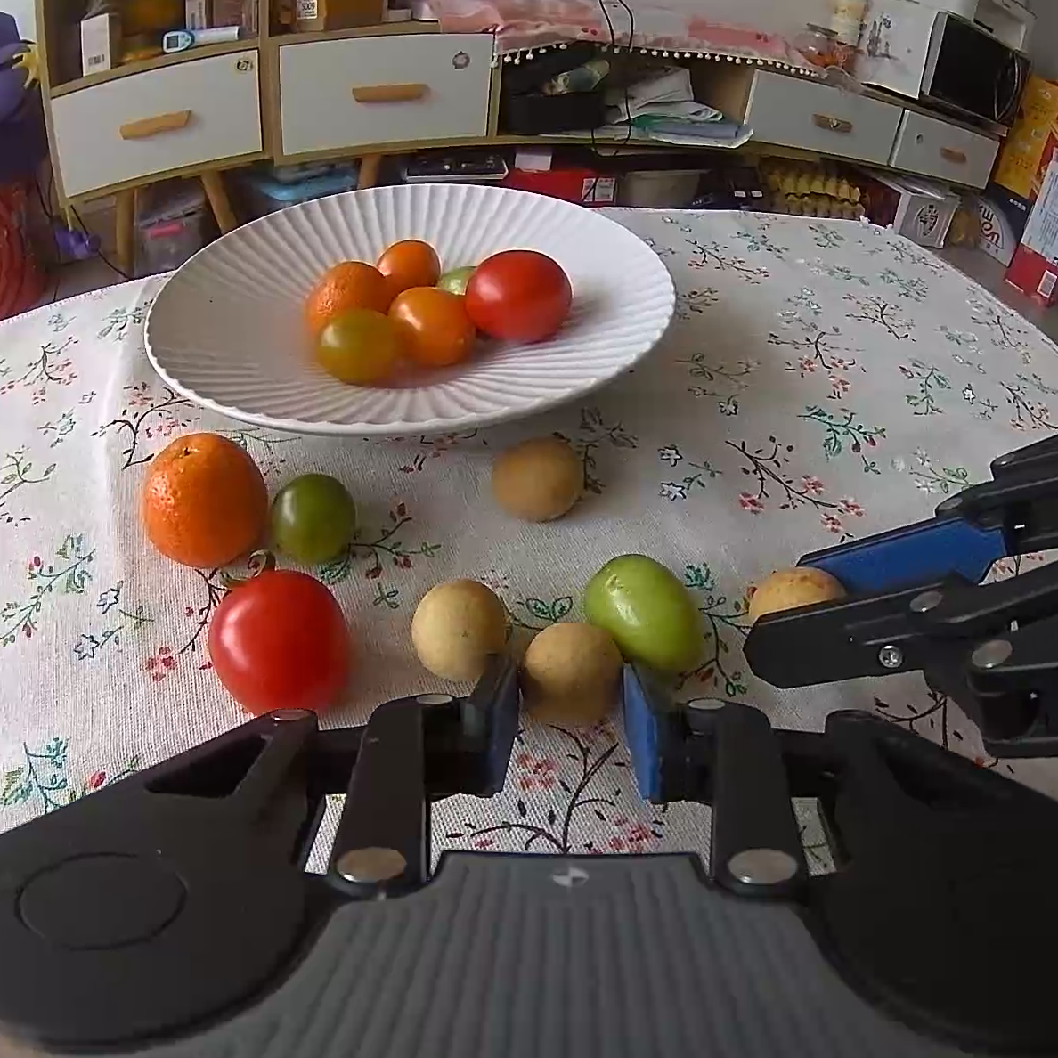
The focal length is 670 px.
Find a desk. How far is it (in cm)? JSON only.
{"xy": [901, 338], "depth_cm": 34.4}
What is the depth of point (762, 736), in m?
0.096
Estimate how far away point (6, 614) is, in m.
0.158
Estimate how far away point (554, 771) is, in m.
0.154
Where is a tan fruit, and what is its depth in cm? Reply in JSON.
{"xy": [572, 672], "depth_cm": 15.3}
